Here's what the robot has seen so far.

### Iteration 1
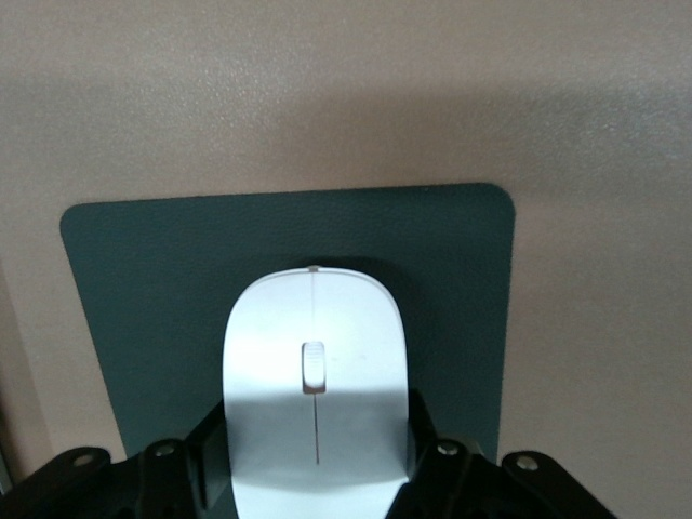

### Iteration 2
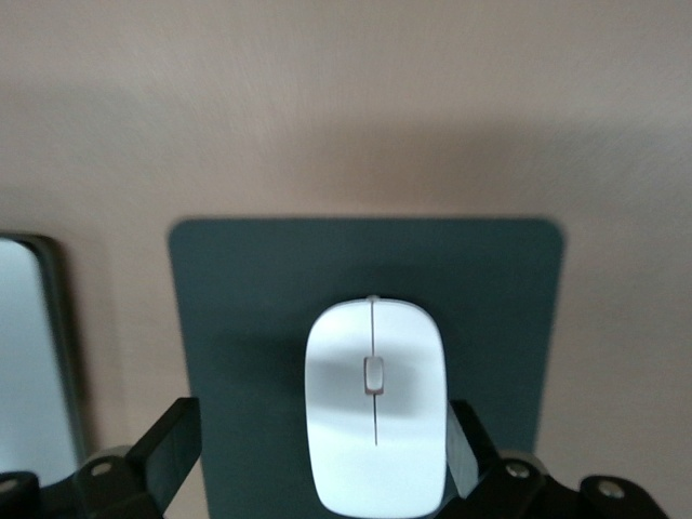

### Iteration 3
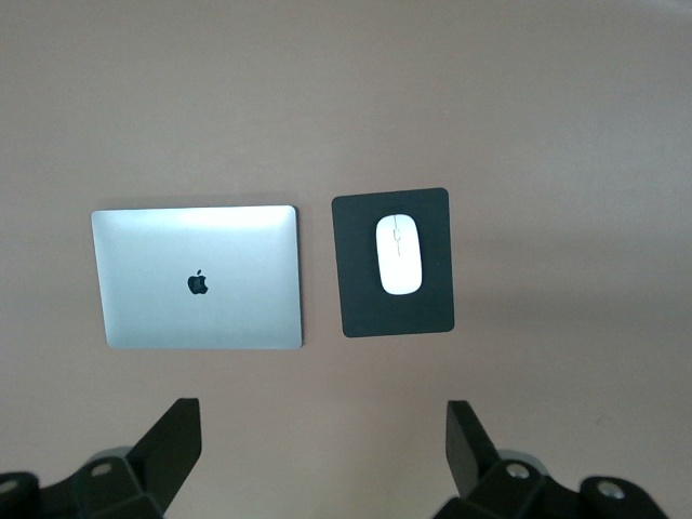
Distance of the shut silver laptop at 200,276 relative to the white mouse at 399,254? 29.3 cm
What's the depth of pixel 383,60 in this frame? 56.4 cm
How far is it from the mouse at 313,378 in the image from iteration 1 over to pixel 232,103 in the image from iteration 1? 9.2 cm
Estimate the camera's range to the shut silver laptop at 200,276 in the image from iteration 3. 61.8 cm
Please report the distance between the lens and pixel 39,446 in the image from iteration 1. 19.0 cm
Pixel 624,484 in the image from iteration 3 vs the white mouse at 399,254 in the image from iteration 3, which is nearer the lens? pixel 624,484 in the image from iteration 3
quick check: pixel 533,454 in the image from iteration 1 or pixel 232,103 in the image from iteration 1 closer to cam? pixel 533,454 in the image from iteration 1
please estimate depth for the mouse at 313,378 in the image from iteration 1 12.3 cm
